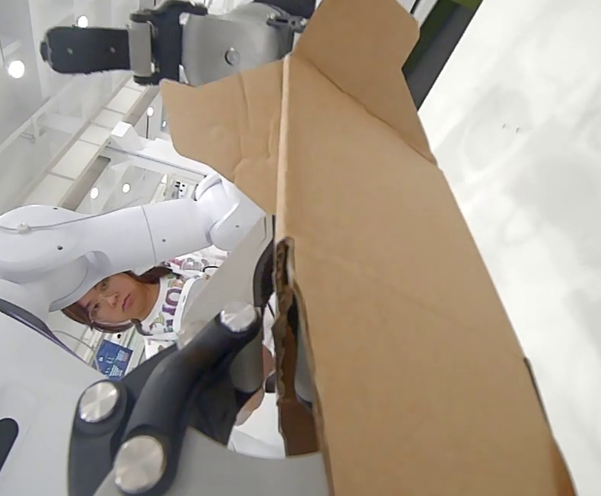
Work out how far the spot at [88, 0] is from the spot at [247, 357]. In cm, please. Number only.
708.1
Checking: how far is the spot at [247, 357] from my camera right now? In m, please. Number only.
0.085
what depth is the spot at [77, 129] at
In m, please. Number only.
5.619
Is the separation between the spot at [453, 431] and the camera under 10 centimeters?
Yes.
